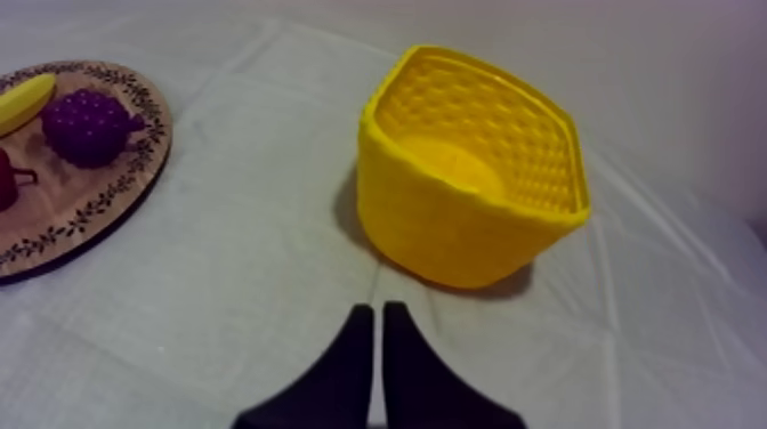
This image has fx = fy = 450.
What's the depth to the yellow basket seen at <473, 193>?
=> 26.7 cm.
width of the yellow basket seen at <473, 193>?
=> 15.8 cm.
